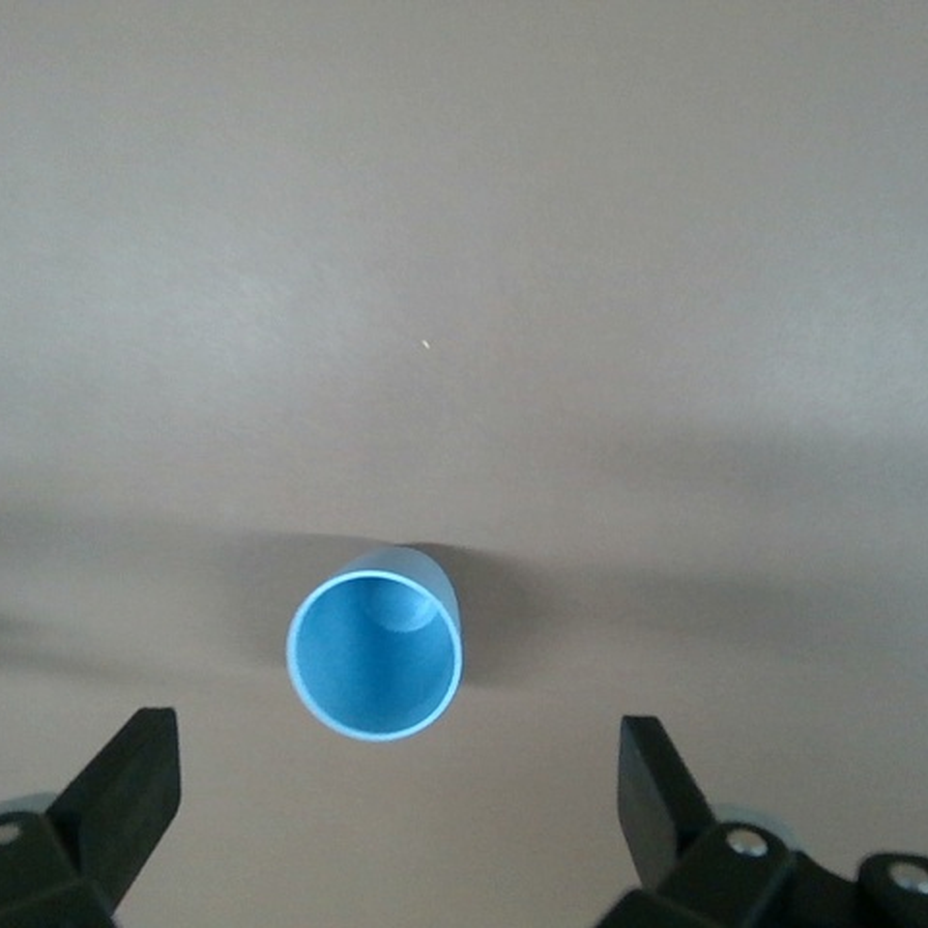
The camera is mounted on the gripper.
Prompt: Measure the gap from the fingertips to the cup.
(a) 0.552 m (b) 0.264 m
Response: b

